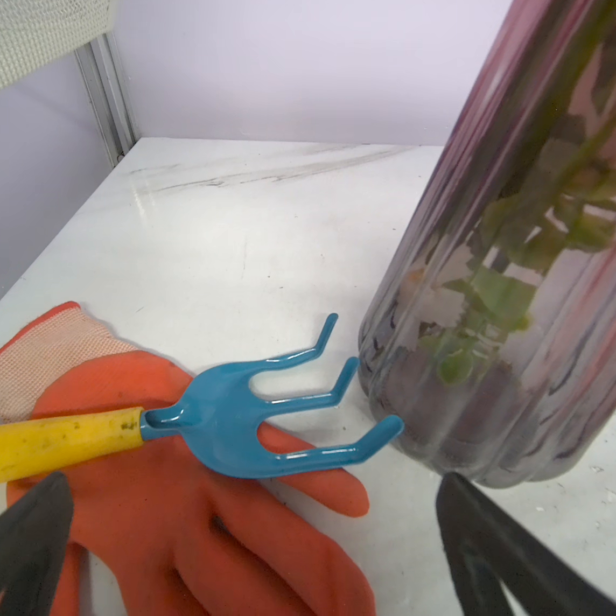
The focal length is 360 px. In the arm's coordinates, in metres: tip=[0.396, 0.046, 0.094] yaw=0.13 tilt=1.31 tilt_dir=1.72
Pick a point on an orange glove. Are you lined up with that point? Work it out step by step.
Orange glove: pixel (204, 547)
Going straight down, the gripper lands at: (270, 558)
Error right in the picture ~ -0.026 m
Error up in the picture ~ 0.004 m
Picture right, in the arm's axes = (cos(yaw), sin(yaw)) = (cos(0.13), sin(0.13)) = (0.992, 0.130)
Picture up, in the arm's axes = (-sin(yaw), cos(yaw)) = (-0.130, 0.992)
Move = error right * picture right + error up * picture up = -0.026 * (0.992, 0.130) + 0.004 * (-0.130, 0.992) = (-0.026, 0.001) m
New position = tip + move = (0.396, 0.046) + (-0.026, 0.001) = (0.370, 0.047) m
Distance to move = sqrt((-0.026)**2 + 0.001**2) = 0.026 m
Lined up (within 0.02 m)? 0.026 >= 0.02, so no
